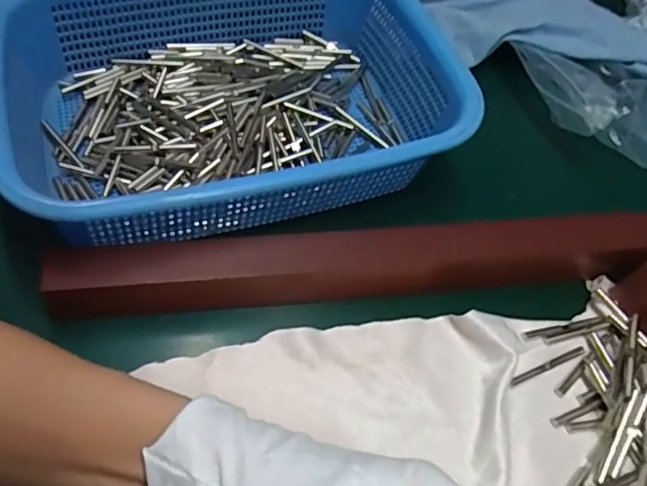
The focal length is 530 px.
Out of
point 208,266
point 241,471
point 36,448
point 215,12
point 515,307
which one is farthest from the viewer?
point 215,12

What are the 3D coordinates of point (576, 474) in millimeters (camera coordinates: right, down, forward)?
(127, 118, 293)

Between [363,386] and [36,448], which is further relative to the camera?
[363,386]

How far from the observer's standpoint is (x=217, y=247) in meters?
0.286

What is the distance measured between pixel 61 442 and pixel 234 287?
4.52 inches

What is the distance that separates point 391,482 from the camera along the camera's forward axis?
18.5 cm

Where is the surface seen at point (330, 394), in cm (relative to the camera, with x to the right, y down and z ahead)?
(0.2, 8.2, 29.3)

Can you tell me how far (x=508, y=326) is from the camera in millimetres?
324

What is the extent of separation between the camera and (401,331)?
1.052 feet

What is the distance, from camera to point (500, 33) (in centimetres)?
44.1

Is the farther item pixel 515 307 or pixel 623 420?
pixel 515 307

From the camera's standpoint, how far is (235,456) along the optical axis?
0.184 meters

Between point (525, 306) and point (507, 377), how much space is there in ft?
0.184

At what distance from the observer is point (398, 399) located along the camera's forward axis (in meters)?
0.299

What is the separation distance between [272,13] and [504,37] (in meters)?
0.185

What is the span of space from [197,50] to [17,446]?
299mm

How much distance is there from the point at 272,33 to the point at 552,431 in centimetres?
33.9

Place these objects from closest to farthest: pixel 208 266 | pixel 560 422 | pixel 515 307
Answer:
pixel 208 266 → pixel 560 422 → pixel 515 307

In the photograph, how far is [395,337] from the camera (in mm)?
318

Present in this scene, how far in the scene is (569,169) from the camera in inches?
21.75

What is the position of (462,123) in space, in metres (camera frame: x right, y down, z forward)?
(0.079, -0.070, 0.319)

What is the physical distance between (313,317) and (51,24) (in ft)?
0.873

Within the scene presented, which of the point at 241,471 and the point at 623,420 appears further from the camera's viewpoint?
the point at 623,420
